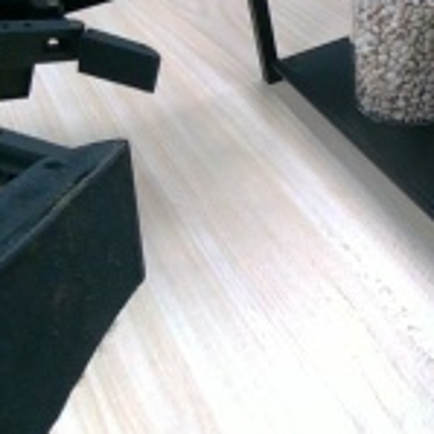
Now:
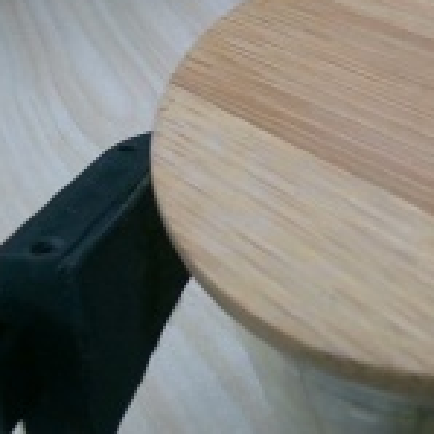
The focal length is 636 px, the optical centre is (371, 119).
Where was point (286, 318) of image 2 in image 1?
moved
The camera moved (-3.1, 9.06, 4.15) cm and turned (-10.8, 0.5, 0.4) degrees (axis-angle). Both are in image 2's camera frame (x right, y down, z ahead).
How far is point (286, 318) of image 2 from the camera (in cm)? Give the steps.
In image 1: it moved, so can't triangulate
Estimated depth ~ 5.8 cm
